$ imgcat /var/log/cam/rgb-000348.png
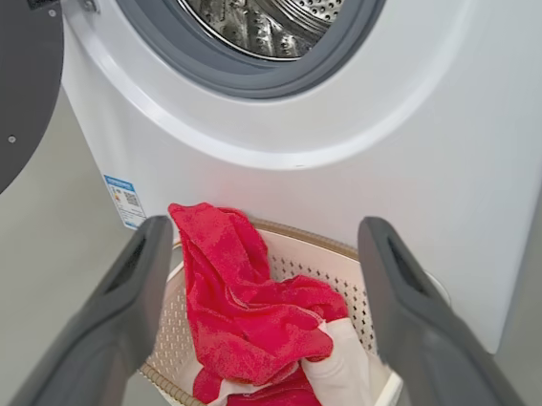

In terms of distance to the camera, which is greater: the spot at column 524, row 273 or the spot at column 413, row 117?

The spot at column 524, row 273

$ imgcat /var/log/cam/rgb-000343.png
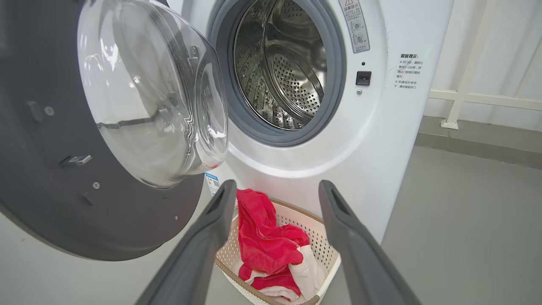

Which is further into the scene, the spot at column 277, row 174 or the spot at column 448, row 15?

The spot at column 277, row 174

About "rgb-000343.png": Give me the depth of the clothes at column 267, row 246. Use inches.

18.0 inches

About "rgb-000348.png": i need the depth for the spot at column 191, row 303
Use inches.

20.1 inches

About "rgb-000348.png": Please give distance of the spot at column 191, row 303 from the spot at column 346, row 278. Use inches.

6.6 inches

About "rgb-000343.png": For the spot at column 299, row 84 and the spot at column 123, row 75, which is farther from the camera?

The spot at column 299, row 84

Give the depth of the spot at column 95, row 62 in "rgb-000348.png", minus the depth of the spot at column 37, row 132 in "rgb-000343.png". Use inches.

15.7 inches

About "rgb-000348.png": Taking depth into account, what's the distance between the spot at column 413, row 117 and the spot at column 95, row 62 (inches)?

14.9 inches

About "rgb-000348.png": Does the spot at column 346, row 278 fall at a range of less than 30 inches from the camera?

Yes

